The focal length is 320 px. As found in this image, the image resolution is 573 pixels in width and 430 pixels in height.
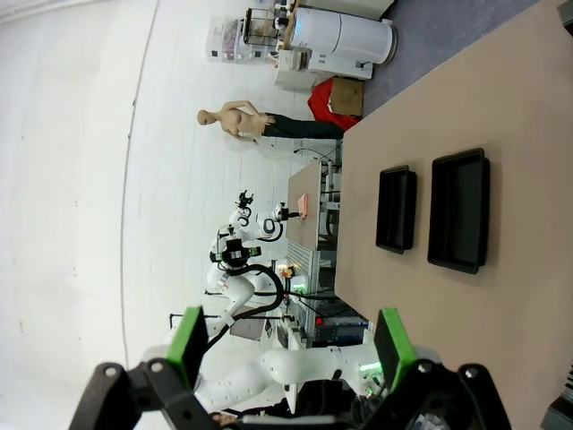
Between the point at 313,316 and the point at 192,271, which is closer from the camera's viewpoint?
the point at 313,316

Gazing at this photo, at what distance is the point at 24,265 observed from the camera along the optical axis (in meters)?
3.098

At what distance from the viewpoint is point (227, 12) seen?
11.388ft

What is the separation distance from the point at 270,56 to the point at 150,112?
5.049ft

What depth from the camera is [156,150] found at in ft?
11.208

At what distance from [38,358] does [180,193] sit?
10.134ft

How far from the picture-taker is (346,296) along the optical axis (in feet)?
3.407

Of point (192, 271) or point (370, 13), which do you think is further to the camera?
point (192, 271)

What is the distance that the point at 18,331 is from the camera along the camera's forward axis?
10.066 feet

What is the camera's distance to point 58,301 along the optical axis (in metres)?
3.199

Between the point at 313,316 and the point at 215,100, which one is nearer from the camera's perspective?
the point at 313,316

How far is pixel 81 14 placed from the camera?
3083 millimetres

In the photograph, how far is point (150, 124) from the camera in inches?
133.31

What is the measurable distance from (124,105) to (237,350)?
3.169 meters

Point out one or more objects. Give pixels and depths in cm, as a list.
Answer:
- trays [458, 210]: 50.2 cm

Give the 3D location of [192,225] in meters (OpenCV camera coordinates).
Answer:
(-1.060, 0.021, 3.535)

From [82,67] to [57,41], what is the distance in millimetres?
730

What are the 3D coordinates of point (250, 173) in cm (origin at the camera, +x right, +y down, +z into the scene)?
(-41.8, -57.8, 365.9)
